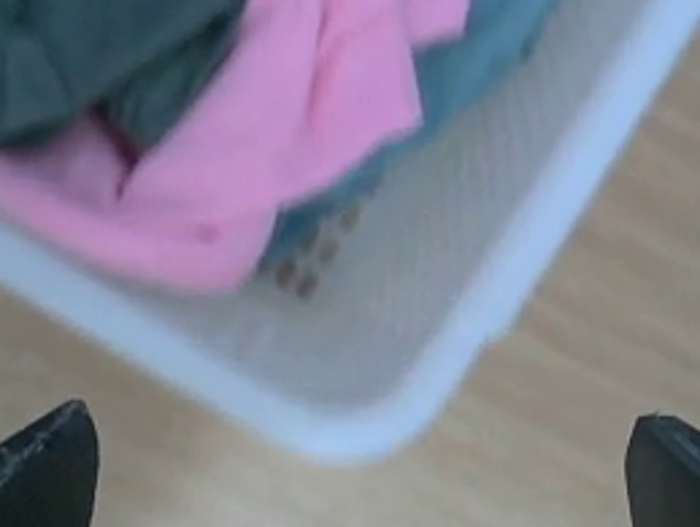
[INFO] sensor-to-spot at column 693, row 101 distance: 18 inches.
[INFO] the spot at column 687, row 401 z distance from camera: 17 inches.
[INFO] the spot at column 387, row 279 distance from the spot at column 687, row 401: 6 inches.
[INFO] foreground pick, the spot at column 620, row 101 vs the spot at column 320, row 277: The spot at column 620, row 101.
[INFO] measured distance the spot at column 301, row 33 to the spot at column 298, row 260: 5 inches.
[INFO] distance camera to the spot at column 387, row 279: 15 inches.
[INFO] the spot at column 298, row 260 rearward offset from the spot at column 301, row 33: 4 inches.
